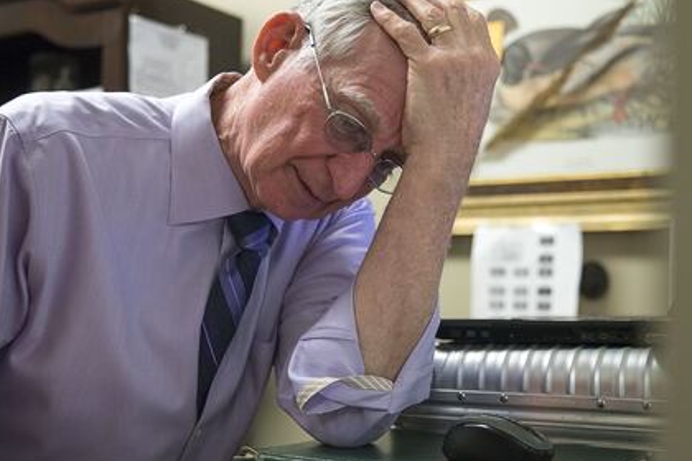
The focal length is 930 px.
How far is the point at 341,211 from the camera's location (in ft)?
3.85

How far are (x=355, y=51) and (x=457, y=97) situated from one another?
124mm

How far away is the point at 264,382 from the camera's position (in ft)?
3.47

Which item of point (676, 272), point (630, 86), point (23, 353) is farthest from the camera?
point (630, 86)

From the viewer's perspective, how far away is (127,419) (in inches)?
36.4

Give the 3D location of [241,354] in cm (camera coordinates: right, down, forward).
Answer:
(-11, 13, 100)

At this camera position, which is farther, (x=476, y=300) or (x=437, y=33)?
(x=476, y=300)

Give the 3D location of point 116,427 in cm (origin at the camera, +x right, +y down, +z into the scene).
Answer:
(-23, 20, 92)

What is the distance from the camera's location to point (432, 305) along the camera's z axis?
96cm

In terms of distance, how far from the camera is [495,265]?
5.28 ft

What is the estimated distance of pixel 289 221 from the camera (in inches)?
42.3

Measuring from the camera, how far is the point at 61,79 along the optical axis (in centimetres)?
195

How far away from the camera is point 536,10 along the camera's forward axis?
1.60 metres

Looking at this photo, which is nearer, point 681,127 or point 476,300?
point 681,127

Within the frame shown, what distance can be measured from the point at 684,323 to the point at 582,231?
1.37 metres

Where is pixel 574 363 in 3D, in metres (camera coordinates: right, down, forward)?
(0.22, 0.13, 0.87)

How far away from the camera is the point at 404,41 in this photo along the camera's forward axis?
95 cm

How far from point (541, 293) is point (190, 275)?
77 centimetres

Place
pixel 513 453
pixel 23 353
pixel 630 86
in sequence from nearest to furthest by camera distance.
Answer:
pixel 513 453
pixel 23 353
pixel 630 86

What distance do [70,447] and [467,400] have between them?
0.40m

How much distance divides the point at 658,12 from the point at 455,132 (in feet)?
2.48

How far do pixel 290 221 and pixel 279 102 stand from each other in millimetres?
164

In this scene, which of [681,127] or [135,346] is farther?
[135,346]
